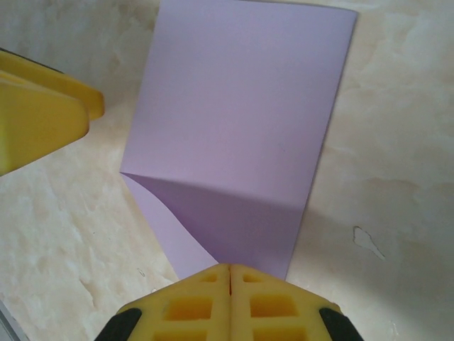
Query: In tool terms, how much left/right and up/down until the tool tip points at the paper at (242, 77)? No need to be exact.
Result: 8 millimetres to the right and 54 millimetres up, then it's aligned.
Query: In this picture, how far from the camera is the paper? No need to be exact.
Result: About 150 millimetres.
